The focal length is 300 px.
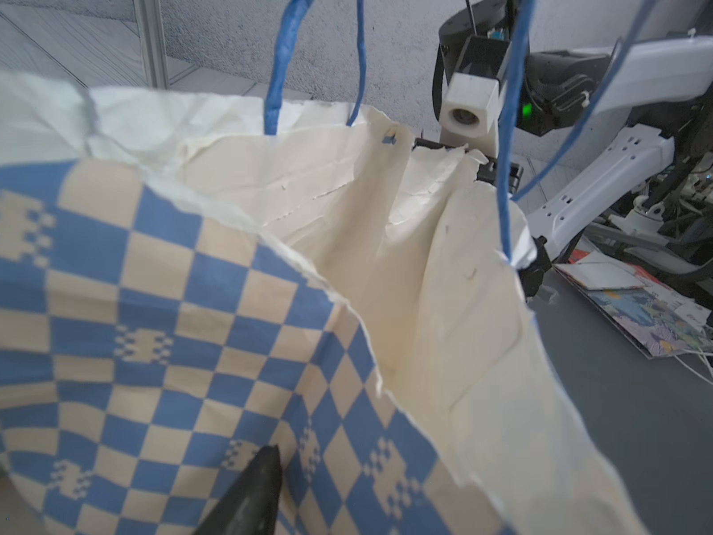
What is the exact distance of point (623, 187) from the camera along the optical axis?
422mm

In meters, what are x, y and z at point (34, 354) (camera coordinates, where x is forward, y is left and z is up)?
(0.061, 0.067, -0.017)

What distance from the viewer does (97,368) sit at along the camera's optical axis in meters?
0.07

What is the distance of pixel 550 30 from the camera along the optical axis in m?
0.58

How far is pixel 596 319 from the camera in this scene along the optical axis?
60.2 cm

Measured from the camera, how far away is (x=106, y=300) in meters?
0.06

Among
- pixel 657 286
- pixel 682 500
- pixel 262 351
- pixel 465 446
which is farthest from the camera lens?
pixel 657 286

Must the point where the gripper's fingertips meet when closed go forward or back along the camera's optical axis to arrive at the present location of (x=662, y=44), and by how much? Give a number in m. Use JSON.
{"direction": "forward", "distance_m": 0.238}

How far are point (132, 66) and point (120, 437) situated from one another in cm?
75.4

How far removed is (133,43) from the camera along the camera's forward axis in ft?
1.96

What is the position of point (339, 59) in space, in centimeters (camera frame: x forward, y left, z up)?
(64.3, 3.5, 40.1)

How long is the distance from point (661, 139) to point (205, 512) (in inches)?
22.91

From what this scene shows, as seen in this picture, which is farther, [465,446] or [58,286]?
[465,446]

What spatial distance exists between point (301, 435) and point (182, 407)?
0.03 meters

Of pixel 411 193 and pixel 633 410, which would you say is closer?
pixel 411 193

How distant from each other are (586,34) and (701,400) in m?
0.63

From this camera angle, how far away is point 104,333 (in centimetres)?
6.4

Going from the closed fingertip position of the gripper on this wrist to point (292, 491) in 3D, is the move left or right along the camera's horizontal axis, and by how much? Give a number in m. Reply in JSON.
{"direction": "left", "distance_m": 0.018}

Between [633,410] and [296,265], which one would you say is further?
[633,410]

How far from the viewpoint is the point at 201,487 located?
0.267ft

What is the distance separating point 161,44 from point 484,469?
822 mm

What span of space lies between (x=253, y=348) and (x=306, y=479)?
0.04 meters

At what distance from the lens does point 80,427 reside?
0.234 ft

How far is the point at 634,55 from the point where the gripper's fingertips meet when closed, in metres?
0.45

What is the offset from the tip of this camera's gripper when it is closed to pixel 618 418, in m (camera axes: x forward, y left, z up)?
(0.322, -0.372, -0.144)

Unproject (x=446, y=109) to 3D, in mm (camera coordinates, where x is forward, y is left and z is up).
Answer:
(205, -60, 98)

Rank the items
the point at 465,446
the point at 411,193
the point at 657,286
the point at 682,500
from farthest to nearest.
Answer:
1. the point at 657,286
2. the point at 682,500
3. the point at 411,193
4. the point at 465,446
